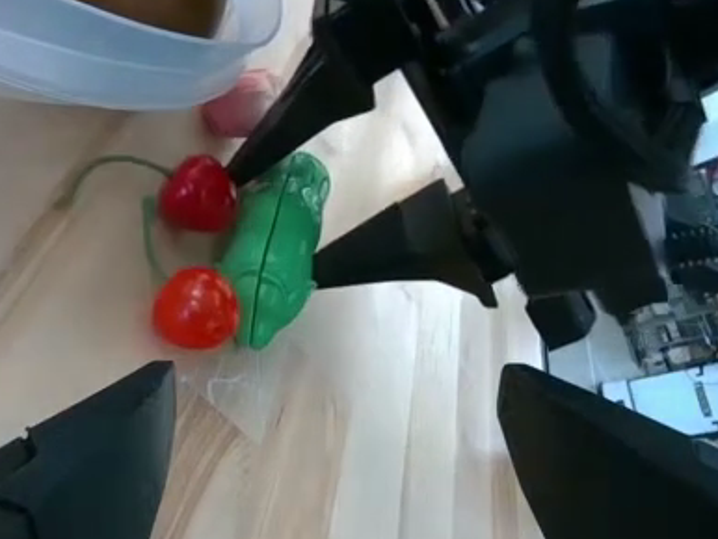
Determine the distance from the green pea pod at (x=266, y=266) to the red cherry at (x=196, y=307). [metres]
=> Looks like 0.033 metres.
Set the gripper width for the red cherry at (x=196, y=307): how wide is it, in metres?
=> My estimate is 0.025 metres.
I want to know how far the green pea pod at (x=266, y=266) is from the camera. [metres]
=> Approximately 0.198 metres.
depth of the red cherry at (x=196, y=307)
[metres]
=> Around 0.174 metres.
